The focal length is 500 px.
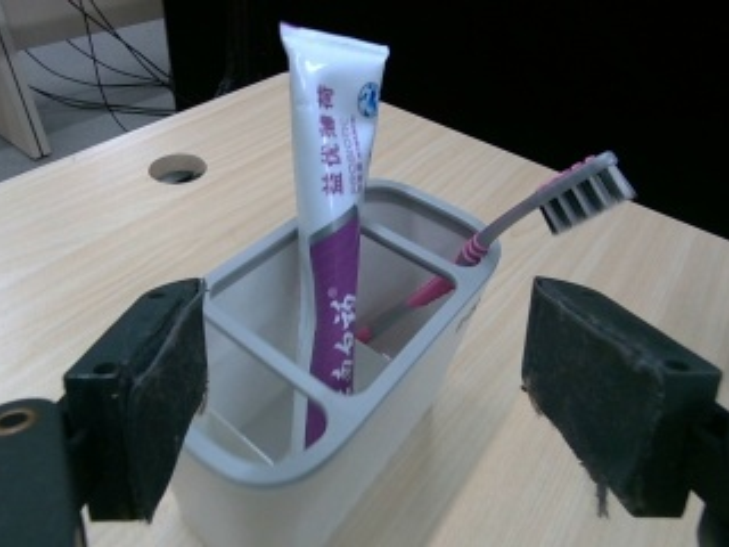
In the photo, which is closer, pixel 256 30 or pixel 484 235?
pixel 484 235

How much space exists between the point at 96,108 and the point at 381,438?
1.911 m

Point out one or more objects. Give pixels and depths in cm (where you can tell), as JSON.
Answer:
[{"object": "upright toothpaste tube", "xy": [333, 206], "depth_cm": 17.9}, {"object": "leaning pink toothbrush", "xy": [518, 215]}]

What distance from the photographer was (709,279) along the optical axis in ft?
1.289

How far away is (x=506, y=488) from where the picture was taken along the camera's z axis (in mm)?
251

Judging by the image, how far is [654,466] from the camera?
7.1cm

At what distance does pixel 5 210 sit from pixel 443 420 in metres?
0.354

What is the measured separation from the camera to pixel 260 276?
201mm

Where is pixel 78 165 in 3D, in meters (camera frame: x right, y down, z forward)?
(-0.251, -0.095, 0.414)

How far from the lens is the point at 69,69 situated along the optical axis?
1.813 metres

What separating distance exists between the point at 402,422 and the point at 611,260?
0.857 ft

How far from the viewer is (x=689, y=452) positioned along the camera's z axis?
0.228 feet

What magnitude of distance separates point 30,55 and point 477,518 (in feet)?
7.479

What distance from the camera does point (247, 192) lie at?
1.351 ft

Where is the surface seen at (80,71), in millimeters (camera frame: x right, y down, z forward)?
(-1090, -776, 1814)

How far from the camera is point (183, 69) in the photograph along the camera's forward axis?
59.01 inches

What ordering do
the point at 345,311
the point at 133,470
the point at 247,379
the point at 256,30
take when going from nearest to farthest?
the point at 133,470 < the point at 345,311 < the point at 247,379 < the point at 256,30

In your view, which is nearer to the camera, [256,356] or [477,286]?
[256,356]
